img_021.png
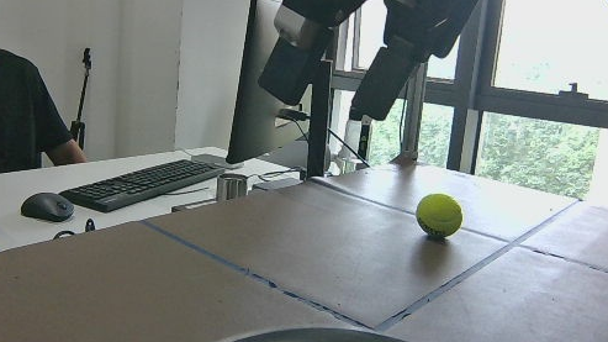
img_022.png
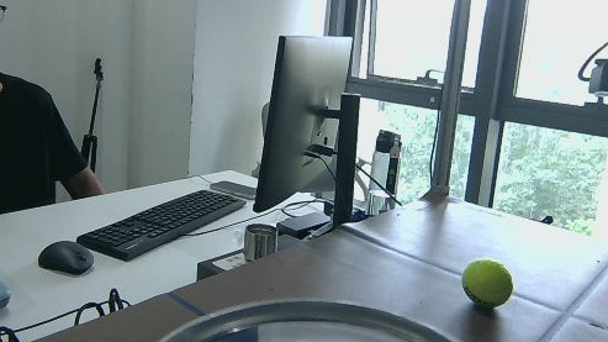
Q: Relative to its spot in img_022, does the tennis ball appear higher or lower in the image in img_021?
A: Higher.
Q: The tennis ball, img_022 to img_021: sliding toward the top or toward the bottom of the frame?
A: Toward the top.
